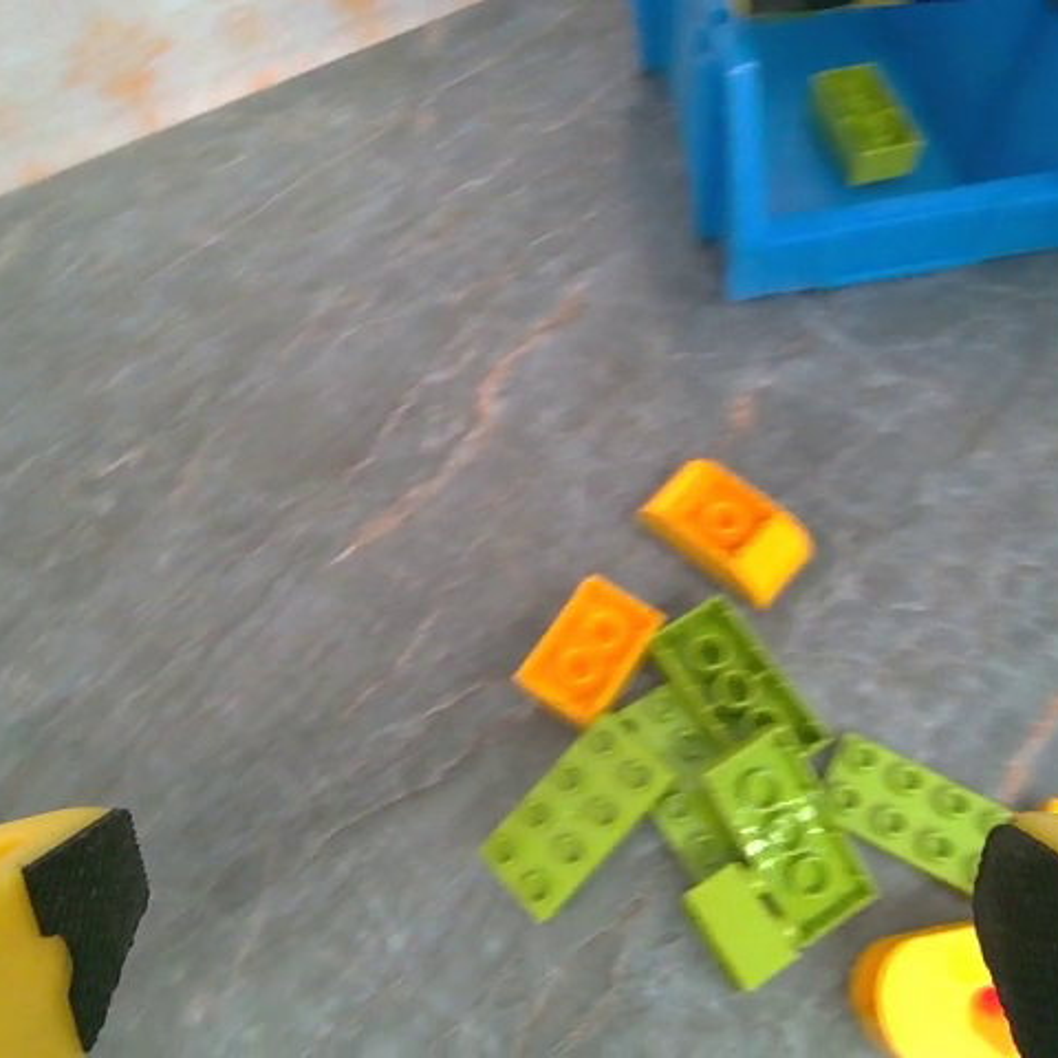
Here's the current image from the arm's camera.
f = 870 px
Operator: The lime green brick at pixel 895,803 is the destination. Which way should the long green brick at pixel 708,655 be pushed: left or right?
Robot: right
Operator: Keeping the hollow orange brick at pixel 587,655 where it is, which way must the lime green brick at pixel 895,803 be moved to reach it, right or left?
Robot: left
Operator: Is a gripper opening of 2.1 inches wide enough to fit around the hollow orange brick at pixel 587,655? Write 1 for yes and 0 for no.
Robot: 1
